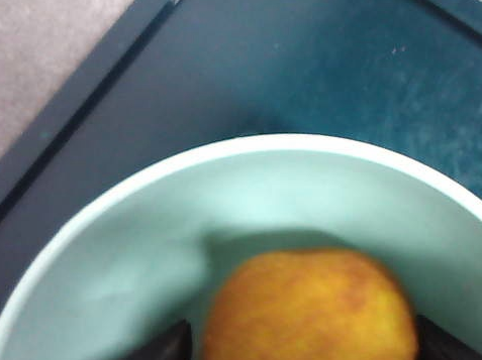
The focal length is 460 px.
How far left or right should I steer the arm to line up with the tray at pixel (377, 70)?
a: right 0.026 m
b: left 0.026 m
a

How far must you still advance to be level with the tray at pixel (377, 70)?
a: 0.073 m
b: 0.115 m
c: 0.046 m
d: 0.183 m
a

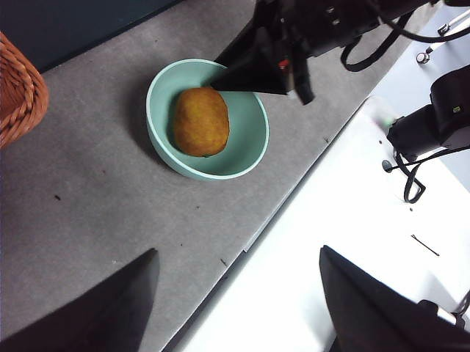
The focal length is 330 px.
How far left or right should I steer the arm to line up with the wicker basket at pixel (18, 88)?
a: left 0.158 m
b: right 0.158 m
a

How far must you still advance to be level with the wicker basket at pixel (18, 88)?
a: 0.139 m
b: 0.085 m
a

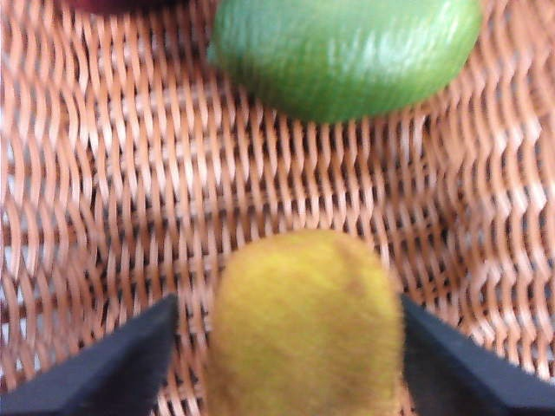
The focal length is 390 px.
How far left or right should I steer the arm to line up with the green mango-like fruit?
right 0.016 m

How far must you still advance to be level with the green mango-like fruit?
0.010 m

